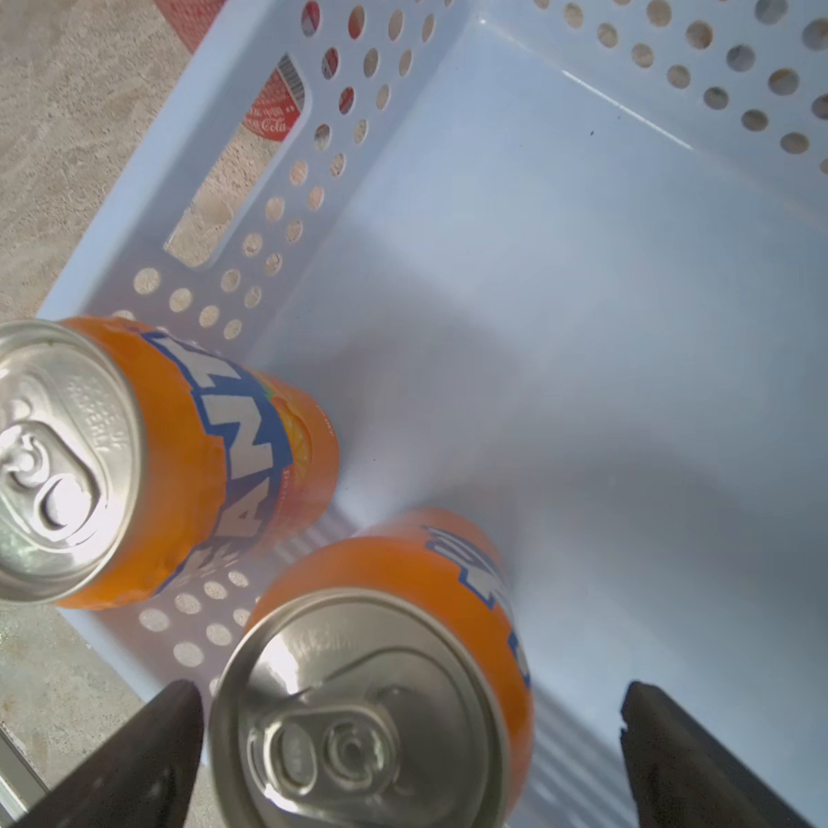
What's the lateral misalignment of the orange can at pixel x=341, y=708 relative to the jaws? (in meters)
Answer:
Left by 0.013 m.
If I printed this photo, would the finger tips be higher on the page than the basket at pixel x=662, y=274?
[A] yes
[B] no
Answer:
B
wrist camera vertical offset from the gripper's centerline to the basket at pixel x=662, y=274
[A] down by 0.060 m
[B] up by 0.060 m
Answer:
B
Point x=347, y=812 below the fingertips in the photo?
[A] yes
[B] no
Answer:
A
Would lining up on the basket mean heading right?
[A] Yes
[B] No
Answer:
A
